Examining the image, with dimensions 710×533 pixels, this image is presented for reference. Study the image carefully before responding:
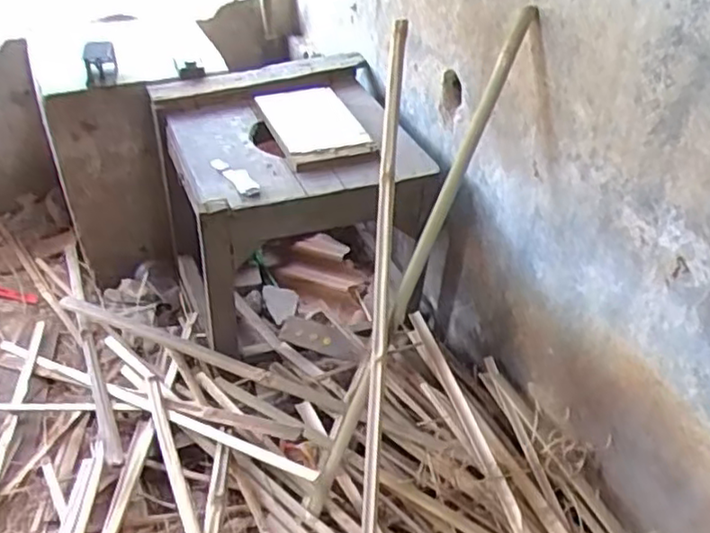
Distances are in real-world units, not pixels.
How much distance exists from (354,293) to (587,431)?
23.61 inches

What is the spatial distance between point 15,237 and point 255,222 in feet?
2.503

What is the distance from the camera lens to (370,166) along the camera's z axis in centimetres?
112.3

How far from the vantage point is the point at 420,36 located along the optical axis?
1.131 m

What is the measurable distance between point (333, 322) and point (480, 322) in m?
0.290

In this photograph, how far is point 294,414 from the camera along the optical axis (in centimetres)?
116.3

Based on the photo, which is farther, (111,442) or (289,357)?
(289,357)

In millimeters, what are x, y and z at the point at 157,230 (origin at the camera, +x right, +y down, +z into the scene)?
(-403, -75, 1386)

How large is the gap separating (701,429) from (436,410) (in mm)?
434

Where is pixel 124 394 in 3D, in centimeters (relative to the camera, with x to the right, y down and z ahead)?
(-40.0, 22.3, 117.5)

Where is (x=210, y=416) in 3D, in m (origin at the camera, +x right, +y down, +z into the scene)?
(-0.234, 0.242, 1.095)

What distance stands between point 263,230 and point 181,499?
1.418 feet

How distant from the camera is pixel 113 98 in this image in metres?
1.162

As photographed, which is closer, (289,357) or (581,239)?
(581,239)

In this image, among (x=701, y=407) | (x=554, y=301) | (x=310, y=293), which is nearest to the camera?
(x=701, y=407)

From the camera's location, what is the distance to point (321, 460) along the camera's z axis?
109.6 centimetres

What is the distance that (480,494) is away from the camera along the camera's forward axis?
1.046 meters

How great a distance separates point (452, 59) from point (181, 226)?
0.629 m

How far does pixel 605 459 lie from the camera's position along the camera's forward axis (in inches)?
39.95

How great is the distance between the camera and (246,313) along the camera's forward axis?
4.460 feet

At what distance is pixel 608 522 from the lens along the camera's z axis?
996mm

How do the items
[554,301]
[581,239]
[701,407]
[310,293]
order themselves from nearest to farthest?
[701,407]
[581,239]
[554,301]
[310,293]

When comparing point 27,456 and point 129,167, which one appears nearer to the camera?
point 27,456
